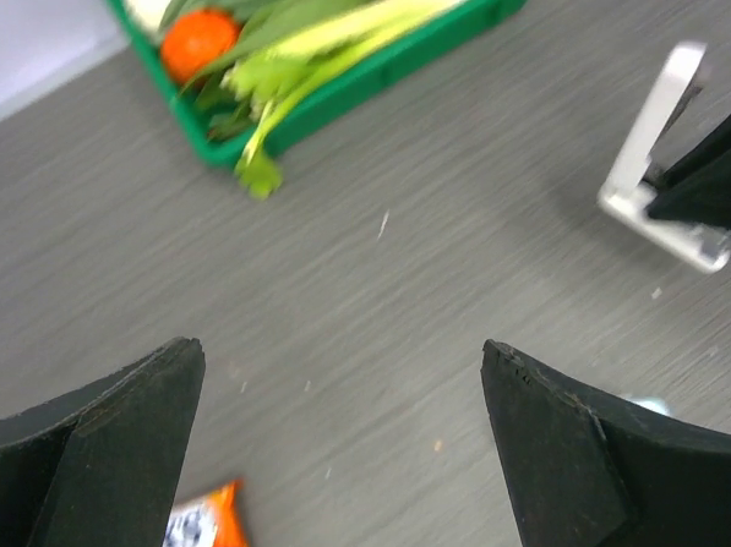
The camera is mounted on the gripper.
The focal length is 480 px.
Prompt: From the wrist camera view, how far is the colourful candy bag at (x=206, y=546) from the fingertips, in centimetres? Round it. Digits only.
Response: 29

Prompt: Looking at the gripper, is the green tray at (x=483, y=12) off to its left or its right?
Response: right

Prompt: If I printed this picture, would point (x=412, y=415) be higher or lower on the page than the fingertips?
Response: lower

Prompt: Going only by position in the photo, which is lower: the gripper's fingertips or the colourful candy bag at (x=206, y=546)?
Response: the colourful candy bag at (x=206, y=546)

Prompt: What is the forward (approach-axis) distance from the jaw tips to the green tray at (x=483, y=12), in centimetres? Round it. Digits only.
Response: 39

